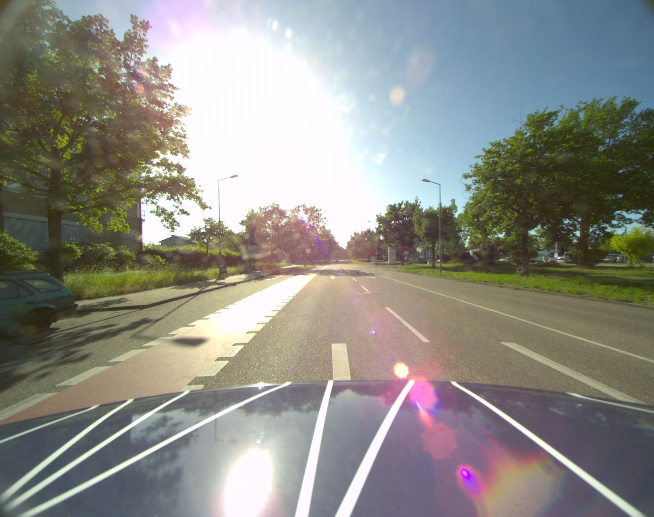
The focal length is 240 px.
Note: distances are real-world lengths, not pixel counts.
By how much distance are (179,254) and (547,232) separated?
2960 cm

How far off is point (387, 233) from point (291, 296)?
95.3 ft

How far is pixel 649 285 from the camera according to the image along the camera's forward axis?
35.3 feet

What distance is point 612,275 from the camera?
51.4 feet

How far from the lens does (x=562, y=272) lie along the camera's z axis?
18983 millimetres

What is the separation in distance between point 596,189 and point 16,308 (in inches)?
827

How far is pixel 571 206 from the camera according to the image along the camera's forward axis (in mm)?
11534

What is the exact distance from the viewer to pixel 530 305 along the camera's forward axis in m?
8.50

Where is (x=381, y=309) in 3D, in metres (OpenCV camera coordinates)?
(1.73, 1.63, 7.54)

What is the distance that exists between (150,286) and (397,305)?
12954 millimetres

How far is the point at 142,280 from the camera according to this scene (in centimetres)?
1278

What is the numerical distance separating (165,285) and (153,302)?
4.98 m

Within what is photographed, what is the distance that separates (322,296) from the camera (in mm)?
10387

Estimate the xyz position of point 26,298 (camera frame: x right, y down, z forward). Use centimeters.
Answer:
(-672, 90, 547)

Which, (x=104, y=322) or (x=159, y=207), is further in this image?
(x=159, y=207)

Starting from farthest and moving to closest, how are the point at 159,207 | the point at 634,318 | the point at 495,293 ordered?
1. the point at 159,207
2. the point at 495,293
3. the point at 634,318

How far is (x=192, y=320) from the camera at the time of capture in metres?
7.10

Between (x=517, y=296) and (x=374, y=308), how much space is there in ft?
24.8

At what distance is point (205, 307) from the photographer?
29.9ft

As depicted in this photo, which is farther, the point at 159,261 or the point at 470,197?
the point at 159,261

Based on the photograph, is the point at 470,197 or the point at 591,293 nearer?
the point at 591,293

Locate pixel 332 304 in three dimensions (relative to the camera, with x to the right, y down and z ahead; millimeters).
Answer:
(217, 1659, 8688)

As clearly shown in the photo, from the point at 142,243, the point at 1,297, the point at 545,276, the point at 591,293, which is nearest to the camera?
the point at 1,297
